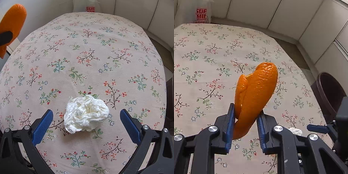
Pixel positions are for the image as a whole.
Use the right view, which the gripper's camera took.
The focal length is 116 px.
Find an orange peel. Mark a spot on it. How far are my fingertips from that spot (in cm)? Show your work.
Where the fingertips would meet: at (245, 108), depth ≈ 13.1 cm
Orange peel: at (257, 89), depth ≈ 9.2 cm
Forward = object depth - fingertip depth = 9.2 - 13.1 = -3.9 cm
Right of the fingertips ≈ 1.0 cm
Down from the fingertips ≈ -2.6 cm
Distance = sqrt(forward^2 + right^2 + down^2) = sqrt((-3.9)^2 + 1.0^2 + (-2.6)^2) = 4.8 cm
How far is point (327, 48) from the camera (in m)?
0.767
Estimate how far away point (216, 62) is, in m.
0.328
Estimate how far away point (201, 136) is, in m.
0.066
